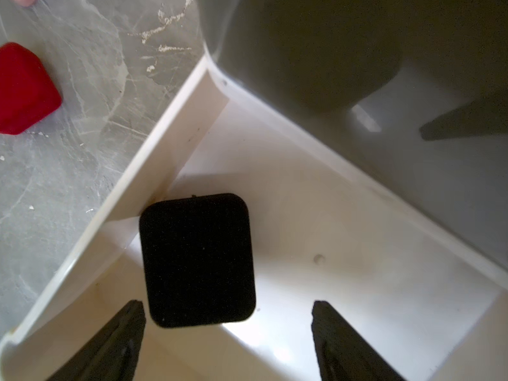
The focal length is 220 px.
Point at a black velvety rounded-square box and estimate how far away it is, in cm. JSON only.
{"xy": [195, 231], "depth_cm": 10.5}
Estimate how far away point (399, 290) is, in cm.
12.4
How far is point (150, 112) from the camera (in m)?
0.202
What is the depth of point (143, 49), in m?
0.200
